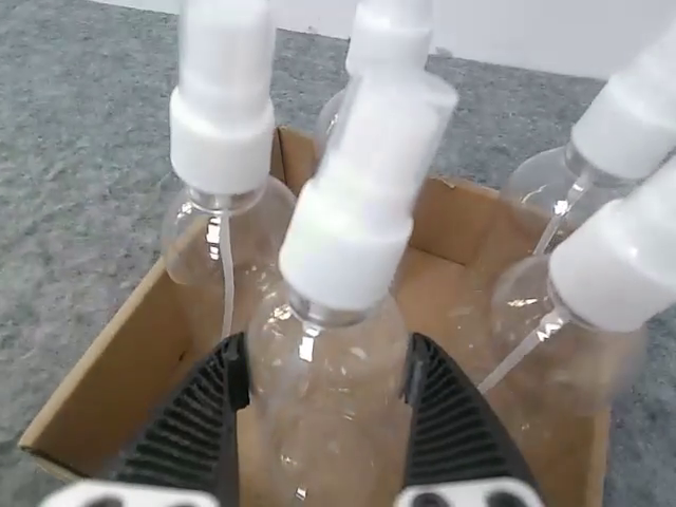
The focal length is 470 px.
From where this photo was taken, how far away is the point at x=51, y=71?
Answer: 13.0in
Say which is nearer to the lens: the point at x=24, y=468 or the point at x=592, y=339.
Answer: The point at x=592, y=339
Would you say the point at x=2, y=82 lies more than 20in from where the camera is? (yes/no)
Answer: No
